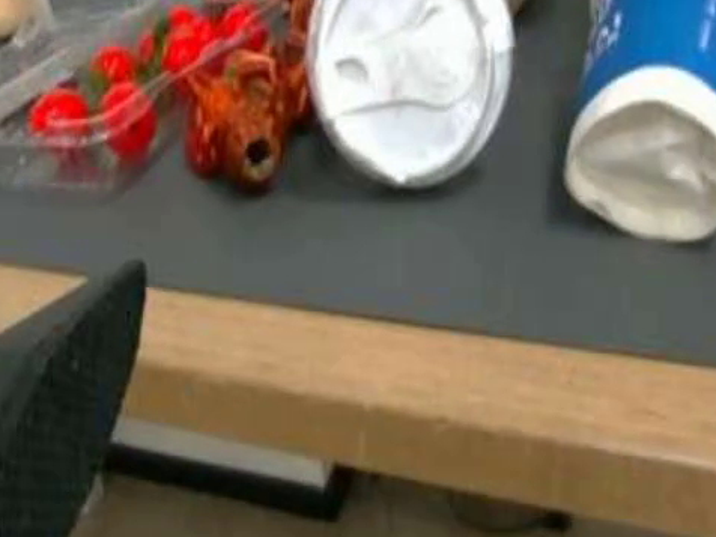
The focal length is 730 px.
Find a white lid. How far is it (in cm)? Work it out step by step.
Location: (409, 35)
Opposite edges: (308, 35), (510, 69)
Size in the image = √((510 − 308)² + (69 − 35)²) = 205 px
Physical size ≈ 8.7 cm
Distance = focal length × physical size ÷ size in the image = 730 × 8.7 ÷ 205 = 31.0 cm
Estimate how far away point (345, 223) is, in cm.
31.5
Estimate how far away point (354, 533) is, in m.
1.262
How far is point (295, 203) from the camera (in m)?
0.331
